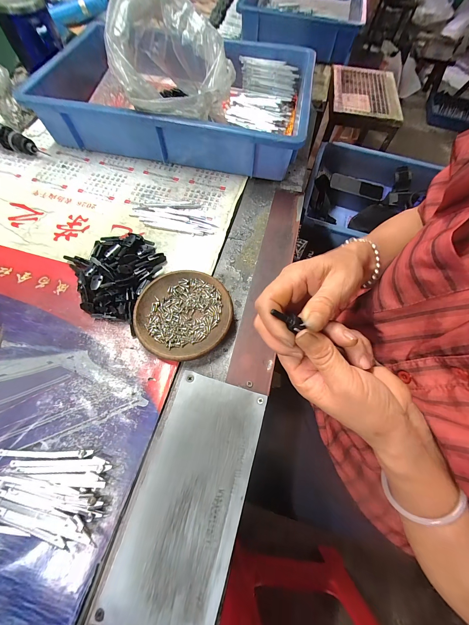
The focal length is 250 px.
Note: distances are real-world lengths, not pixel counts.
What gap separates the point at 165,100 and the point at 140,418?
40.6 cm

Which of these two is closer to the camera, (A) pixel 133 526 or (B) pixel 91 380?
(A) pixel 133 526

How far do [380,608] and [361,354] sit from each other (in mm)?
908

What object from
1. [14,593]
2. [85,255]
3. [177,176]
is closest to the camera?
[14,593]

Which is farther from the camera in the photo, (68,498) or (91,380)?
(91,380)

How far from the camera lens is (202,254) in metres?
0.351

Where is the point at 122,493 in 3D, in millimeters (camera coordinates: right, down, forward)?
(-105, 170, 232)

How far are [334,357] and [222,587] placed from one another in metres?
0.209

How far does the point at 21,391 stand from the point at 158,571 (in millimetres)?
221

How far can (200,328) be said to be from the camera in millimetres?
297

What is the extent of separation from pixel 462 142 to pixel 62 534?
18.46 inches

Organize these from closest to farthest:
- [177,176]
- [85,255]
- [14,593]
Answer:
[14,593], [85,255], [177,176]

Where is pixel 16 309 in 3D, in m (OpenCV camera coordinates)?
(-0.265, -0.004, 0.301)

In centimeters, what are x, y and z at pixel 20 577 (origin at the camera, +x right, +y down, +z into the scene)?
(-17.9, 22.2, 20.7)

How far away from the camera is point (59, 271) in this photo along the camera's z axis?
332 mm

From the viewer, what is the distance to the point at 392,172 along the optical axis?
2.082ft

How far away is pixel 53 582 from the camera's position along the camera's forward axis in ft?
0.673

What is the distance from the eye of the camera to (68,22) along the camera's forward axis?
0.605m

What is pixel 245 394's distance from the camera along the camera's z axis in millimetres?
267

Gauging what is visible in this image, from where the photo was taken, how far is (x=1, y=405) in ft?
0.857

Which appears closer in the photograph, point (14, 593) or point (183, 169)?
point (14, 593)

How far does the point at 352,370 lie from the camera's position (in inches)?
7.63

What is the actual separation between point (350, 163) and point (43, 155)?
67.2cm
